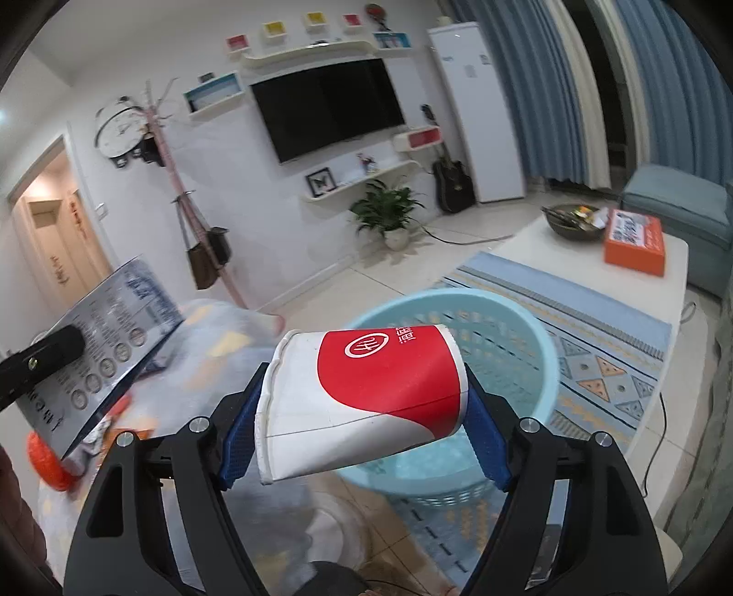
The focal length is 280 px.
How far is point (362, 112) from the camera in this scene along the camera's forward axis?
5.654ft

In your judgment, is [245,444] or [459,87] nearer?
[245,444]

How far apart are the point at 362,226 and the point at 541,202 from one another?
1588 millimetres

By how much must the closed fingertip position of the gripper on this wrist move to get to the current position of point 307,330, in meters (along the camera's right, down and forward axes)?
(-0.343, 0.152, 1.466)

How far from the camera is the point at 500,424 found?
79 mm

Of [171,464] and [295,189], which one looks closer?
[171,464]

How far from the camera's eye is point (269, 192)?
1.677m

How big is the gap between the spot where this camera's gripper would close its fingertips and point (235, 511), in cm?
15.0

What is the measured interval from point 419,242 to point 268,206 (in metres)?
1.130

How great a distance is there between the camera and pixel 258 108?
1.402m

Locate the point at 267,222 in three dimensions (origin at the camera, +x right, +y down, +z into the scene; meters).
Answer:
(-0.653, -0.495, 1.734)

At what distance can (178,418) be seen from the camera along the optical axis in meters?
0.199

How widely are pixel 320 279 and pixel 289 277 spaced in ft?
0.764

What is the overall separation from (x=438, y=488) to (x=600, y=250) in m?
0.904

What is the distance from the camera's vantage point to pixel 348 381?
0.091 metres

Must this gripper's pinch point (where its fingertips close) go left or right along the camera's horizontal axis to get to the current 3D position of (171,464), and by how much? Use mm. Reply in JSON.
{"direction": "left", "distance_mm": 56}

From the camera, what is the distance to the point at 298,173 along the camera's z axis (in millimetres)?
1730

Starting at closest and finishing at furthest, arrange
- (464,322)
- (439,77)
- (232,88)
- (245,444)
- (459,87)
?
(245,444), (464,322), (232,88), (459,87), (439,77)

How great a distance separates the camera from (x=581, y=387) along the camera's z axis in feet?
1.291

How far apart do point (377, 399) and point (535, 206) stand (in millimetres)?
2504

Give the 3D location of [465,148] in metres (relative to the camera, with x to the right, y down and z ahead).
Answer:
(0.868, -1.316, 2.129)

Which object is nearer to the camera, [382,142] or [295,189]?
[295,189]

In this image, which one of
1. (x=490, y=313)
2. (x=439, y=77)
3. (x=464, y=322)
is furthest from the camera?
(x=439, y=77)

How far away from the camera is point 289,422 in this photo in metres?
0.080

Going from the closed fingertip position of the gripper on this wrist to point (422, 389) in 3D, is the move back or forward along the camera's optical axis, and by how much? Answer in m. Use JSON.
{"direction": "back", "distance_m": 0.041}

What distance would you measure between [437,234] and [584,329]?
170.6 centimetres

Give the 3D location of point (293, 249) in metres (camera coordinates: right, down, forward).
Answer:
(-0.506, -0.332, 1.879)
